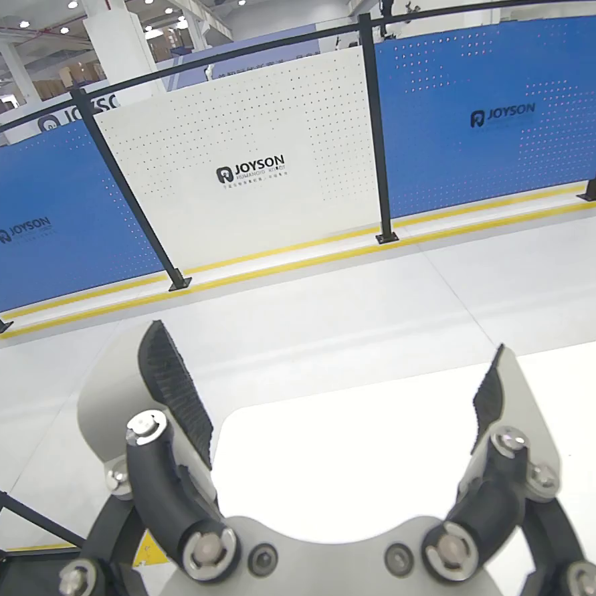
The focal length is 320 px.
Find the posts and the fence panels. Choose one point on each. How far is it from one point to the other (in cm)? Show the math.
Posts: at (376, 147), depth ≈ 180.3 cm
Fence panels: at (493, 158), depth ≈ 190.7 cm
Offset in the image plane ≈ 72.9 cm
Depth offset = 190.7 - 180.3 = 10.4 cm
Total distance = sqrt(offset in the image plane^2 + depth offset^2) = sqrt(72.9^2 + 10.4^2) = 73.6 cm
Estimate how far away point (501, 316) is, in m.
1.415
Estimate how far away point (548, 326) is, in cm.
131.7
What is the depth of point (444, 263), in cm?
178.2
